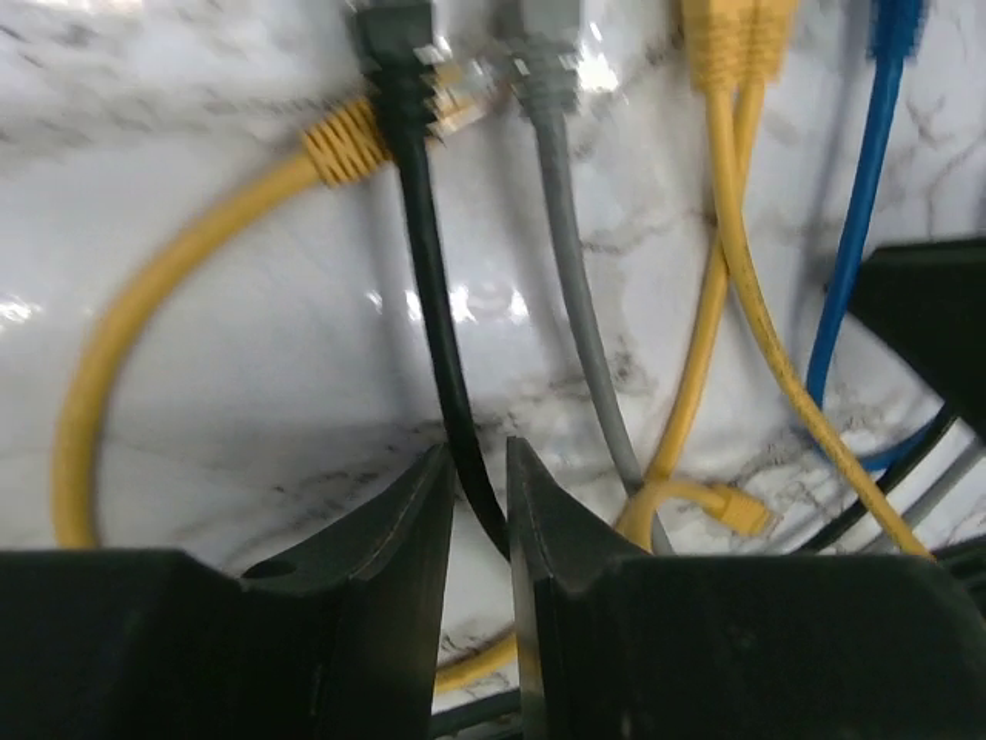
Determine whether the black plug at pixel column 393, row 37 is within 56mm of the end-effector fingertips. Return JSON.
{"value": false}
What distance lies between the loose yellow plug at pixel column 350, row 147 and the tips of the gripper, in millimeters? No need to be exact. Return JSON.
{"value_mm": 75}
